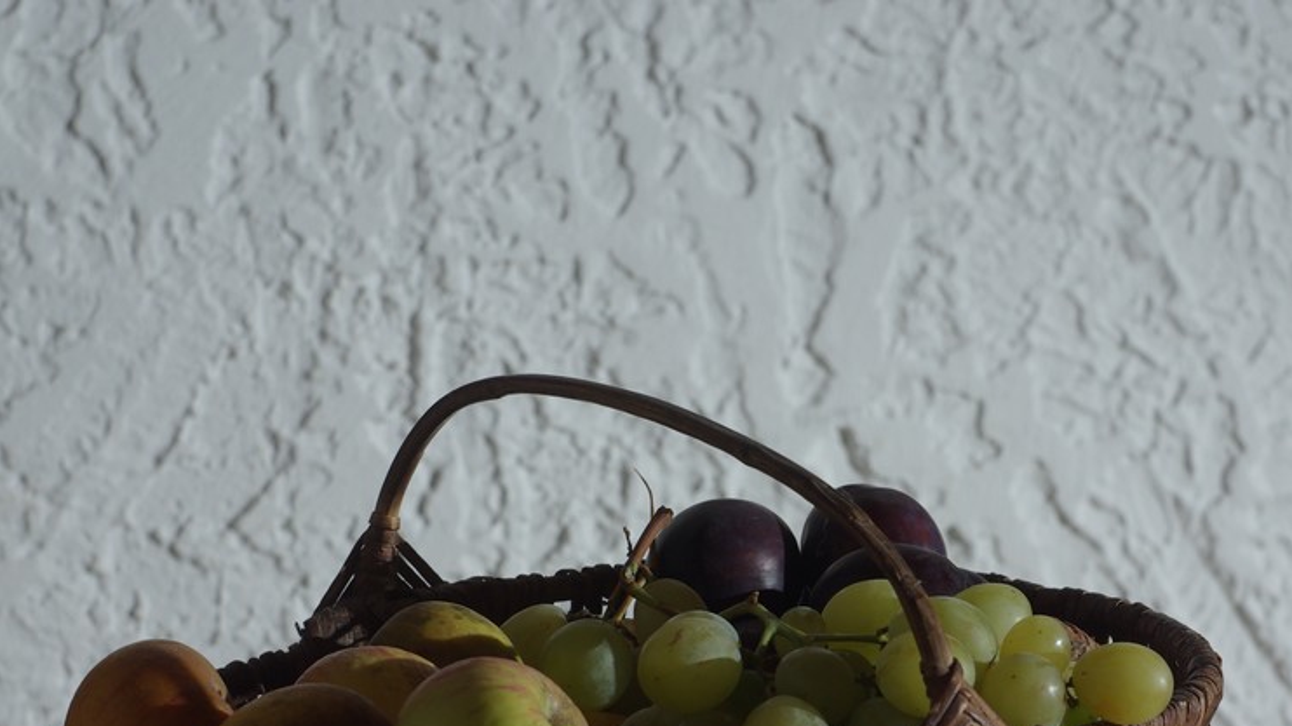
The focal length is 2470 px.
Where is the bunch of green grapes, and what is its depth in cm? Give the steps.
Location: (826, 676)
Edge pixels: (521, 655), (1172, 681)
Apparent span = √((1172 - 521)² + (681 - 655)²) = 652 px
True span ≈ 19.7 cm
Depth = focal length × true span / apparent span = 2470 × 19.7 / 652 = 74.6 cm
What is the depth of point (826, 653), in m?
0.74
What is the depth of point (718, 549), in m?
0.84
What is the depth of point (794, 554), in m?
0.88
